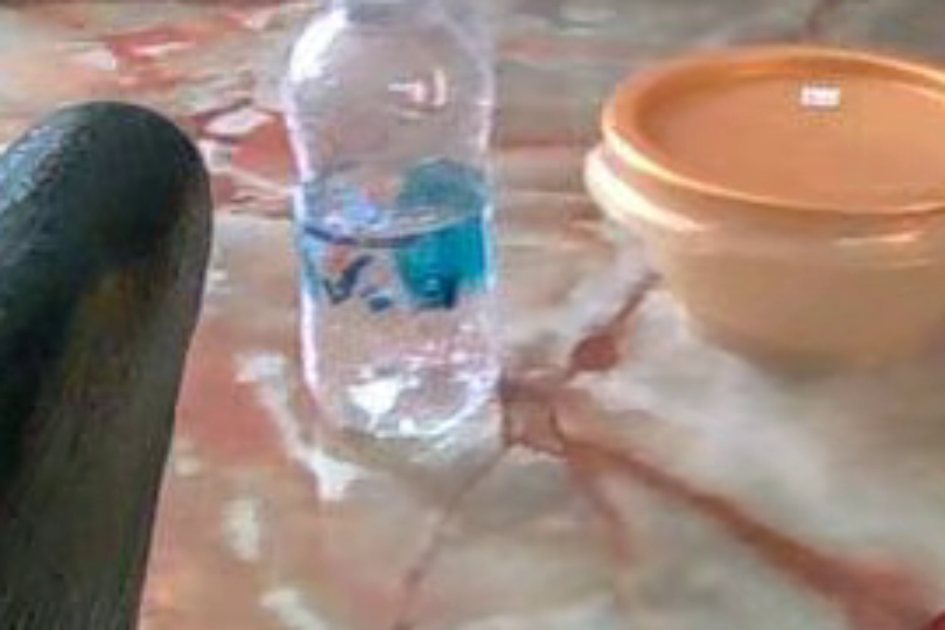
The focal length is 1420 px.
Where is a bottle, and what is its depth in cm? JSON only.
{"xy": [390, 89], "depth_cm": 33.8}
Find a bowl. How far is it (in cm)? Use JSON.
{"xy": [810, 264], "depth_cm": 36.7}
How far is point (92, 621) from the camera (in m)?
0.08
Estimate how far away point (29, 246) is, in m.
0.08
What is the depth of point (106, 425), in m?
0.08
